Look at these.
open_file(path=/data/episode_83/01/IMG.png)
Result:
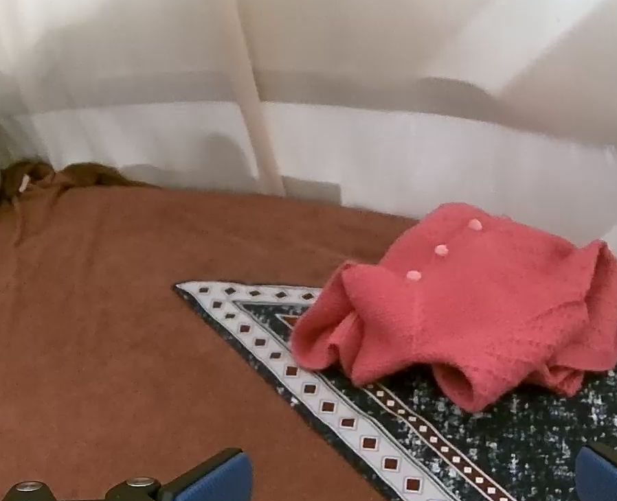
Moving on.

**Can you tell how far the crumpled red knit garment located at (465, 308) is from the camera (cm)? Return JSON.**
{"answer_cm": 33.0}

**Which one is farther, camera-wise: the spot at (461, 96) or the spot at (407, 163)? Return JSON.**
{"answer": "spot at (407, 163)"}

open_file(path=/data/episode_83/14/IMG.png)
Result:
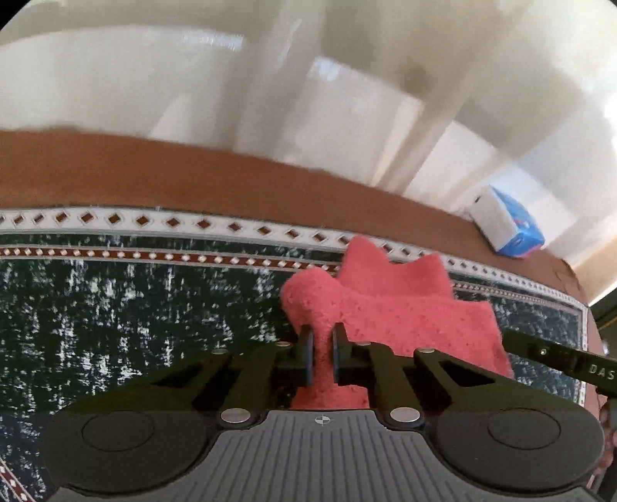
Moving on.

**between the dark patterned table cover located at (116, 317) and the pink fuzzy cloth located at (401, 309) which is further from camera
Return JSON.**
{"answer": "pink fuzzy cloth"}

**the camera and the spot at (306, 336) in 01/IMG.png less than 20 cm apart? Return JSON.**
{"answer": false}

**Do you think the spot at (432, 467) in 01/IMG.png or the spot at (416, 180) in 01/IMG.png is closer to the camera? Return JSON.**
{"answer": "spot at (432, 467) in 01/IMG.png"}

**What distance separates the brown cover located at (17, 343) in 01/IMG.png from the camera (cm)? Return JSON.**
{"answer_cm": 43.5}

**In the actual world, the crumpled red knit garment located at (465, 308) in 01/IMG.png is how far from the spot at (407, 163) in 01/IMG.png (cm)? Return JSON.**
{"answer_cm": 22.6}

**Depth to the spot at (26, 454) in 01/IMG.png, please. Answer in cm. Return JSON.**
{"answer_cm": 33.4}

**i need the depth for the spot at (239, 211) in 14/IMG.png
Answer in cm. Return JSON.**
{"answer_cm": 22.5}

